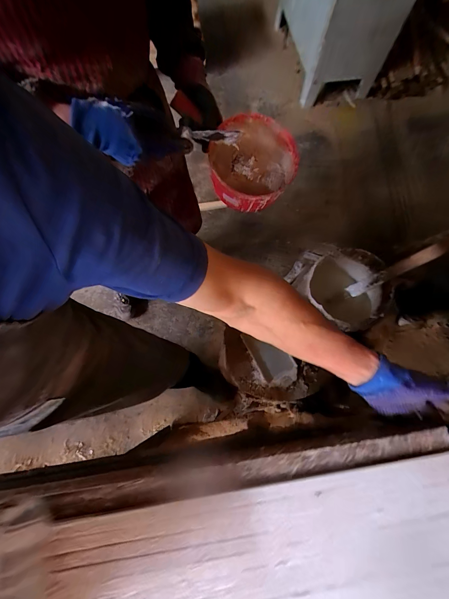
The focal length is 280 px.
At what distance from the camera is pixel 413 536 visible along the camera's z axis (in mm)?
354

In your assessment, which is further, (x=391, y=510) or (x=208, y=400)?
(x=208, y=400)

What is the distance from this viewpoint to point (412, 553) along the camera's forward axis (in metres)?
0.348

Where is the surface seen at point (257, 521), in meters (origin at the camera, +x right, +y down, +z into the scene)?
(0.042, 0.284, 0.353)

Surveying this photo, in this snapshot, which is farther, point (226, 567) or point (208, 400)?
point (208, 400)

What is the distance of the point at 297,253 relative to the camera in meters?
1.437

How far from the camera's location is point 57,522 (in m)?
0.349

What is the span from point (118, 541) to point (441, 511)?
1.377ft

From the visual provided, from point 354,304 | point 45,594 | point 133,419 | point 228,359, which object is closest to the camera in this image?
point 45,594

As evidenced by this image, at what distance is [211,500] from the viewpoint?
35.9 cm

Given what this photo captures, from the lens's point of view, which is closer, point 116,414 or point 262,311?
point 262,311

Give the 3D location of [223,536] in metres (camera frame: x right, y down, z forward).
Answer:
(-0.001, 0.298, 0.347)

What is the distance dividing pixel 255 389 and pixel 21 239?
29.53 inches

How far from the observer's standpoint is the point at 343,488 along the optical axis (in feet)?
1.207

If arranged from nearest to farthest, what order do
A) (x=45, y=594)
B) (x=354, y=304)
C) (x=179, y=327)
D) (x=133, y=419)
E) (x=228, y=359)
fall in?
1. (x=45, y=594)
2. (x=228, y=359)
3. (x=354, y=304)
4. (x=133, y=419)
5. (x=179, y=327)

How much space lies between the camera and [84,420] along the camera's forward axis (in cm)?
119.3

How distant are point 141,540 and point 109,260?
1.179 feet

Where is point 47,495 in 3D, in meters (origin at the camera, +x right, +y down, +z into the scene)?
(-0.237, 0.262, 0.369)

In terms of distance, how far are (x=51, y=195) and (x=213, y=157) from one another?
0.494m

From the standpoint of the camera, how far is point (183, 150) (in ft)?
1.554

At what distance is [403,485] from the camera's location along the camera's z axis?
369 mm

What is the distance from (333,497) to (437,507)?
138mm

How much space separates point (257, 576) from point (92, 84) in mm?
699
